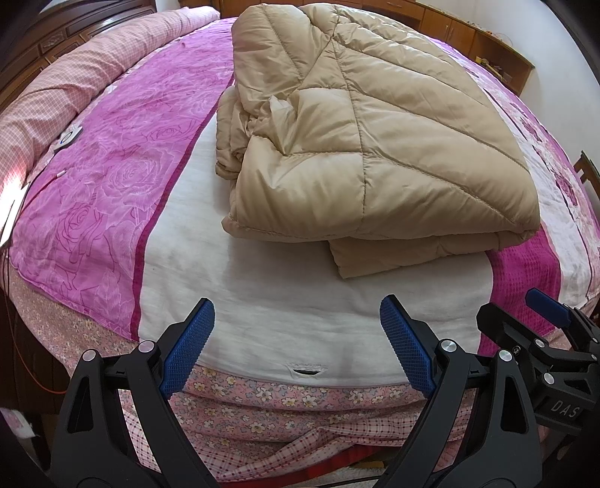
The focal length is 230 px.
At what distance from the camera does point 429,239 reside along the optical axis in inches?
5.20

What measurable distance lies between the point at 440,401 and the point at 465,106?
0.557 ft

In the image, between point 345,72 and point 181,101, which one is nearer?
point 345,72

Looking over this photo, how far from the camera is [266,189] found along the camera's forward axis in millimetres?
101

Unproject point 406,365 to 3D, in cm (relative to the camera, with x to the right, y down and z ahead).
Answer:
(4.5, 5.1, 7.6)

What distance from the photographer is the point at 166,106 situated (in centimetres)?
28.7

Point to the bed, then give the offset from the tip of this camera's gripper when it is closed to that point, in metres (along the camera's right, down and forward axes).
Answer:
(300, 323), offset (0.003, 0.023, 0.020)

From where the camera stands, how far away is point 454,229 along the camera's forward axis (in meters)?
0.104

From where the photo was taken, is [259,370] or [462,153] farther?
[259,370]

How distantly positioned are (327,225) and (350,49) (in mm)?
143

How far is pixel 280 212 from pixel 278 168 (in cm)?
2.2

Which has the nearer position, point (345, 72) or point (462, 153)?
point (462, 153)

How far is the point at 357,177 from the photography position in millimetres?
102

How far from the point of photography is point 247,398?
0.141 metres

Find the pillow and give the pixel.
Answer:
(75, 79)

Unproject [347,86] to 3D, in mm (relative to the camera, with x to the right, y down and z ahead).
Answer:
(33, -100, 122)

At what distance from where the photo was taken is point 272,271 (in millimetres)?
158

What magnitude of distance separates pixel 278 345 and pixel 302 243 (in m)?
0.075

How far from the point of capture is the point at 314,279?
15.7cm
